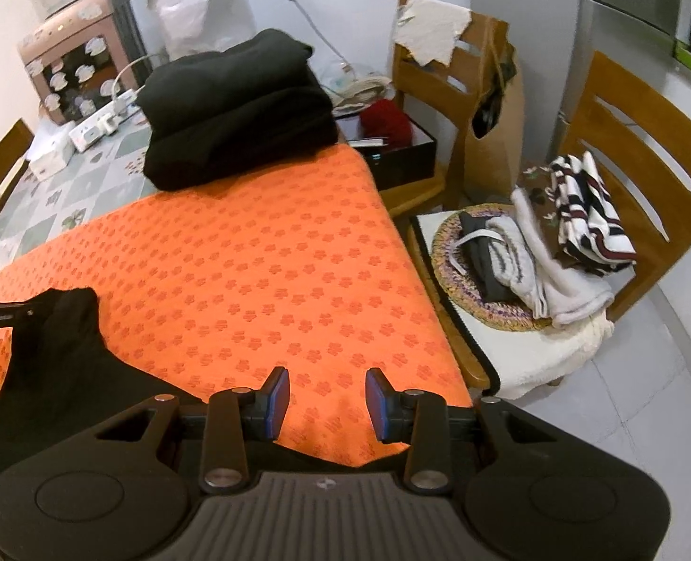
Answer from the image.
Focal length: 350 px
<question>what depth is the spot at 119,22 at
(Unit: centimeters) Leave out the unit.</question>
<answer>55.2</answer>
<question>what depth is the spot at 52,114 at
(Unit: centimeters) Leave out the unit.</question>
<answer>61.7</answer>
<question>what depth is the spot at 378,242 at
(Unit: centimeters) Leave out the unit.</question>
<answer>35.3</answer>
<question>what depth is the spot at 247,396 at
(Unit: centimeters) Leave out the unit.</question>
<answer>9.1</answer>
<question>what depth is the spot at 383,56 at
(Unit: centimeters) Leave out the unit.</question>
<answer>102.8</answer>
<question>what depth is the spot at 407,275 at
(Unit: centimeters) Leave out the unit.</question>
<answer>32.9</answer>
